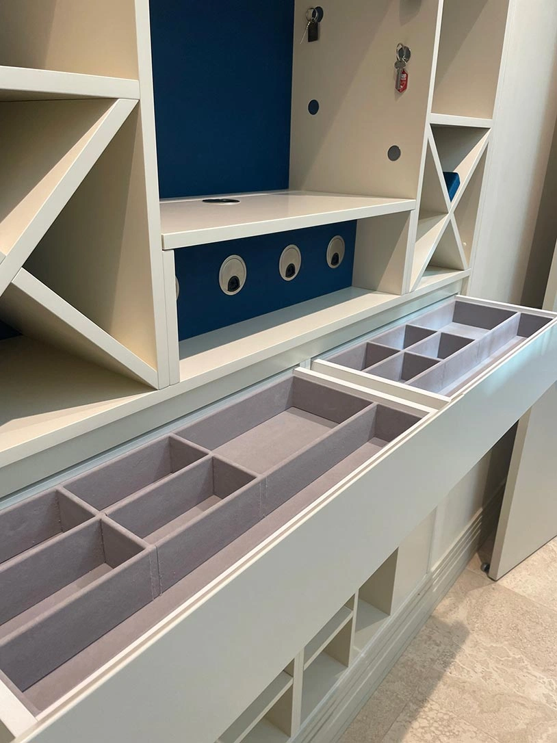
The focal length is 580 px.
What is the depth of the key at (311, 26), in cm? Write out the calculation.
Edges: (315, 6), (310, 42)
True size ≈ 8.6 cm
Size in pixels = √((315 - 310)² + (42 - 6)²) = 36 px
Depth = focal length · true size / size in pixels = 580 · 8.6 / 36 = 138.6 cm
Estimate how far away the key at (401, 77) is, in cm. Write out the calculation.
Edges: (401, 61), (401, 94)
True size ≈ 7.3 cm
Size in pixels = 94 - 61 = 33 px
Depth = focal length · true size / size in pixels = 580 · 7.3 / 33 = 128.3 cm
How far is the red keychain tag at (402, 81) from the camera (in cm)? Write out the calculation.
Edges: (403, 68), (400, 93)
True size ≈ 5.7 cm
Size in pixels = √((403 - 400)² + (93 - 68)²) = 25 px
Depth = focal length · true size / size in pixels = 580 · 5.7 / 25 = 132.2 cm
